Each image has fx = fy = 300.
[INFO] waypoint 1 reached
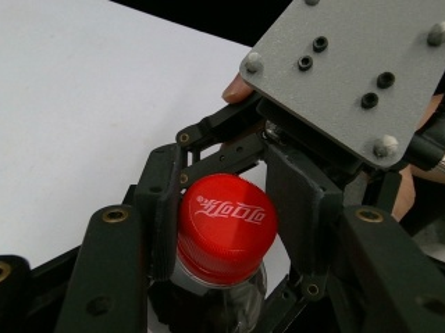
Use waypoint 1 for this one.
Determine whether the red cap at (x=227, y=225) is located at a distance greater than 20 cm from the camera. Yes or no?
no
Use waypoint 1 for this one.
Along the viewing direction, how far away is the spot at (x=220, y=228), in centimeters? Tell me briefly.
Approximately 9.1 cm.
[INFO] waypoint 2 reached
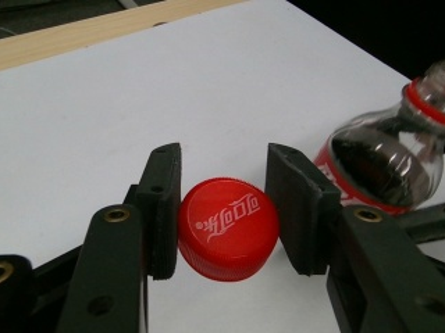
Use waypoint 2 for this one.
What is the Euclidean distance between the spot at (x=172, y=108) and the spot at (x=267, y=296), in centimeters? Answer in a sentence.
I'd say 22.8 cm.
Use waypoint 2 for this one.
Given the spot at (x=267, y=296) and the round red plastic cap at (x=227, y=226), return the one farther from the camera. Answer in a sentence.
The more distant is the spot at (x=267, y=296).
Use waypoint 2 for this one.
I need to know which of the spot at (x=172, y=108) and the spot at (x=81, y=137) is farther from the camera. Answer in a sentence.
It's the spot at (x=172, y=108).
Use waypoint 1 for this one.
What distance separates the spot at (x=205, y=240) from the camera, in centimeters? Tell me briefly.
Looks like 8.8 cm.
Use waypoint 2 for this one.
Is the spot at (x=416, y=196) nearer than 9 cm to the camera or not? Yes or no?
no
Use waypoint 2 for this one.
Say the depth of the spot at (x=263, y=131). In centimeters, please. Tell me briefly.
Somewhere near 36.7 cm.
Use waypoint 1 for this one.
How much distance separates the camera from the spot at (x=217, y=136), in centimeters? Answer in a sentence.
The camera is 16.9 cm from the spot at (x=217, y=136).
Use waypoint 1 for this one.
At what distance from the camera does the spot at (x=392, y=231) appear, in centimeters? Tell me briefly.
Close to 7.2 cm.
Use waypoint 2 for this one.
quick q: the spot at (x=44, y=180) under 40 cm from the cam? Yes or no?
yes
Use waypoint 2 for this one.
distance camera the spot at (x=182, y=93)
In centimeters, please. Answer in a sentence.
It's roughly 37.7 cm from the lens.
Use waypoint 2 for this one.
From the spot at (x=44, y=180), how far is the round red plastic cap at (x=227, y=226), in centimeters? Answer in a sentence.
My estimate is 25.1 cm.
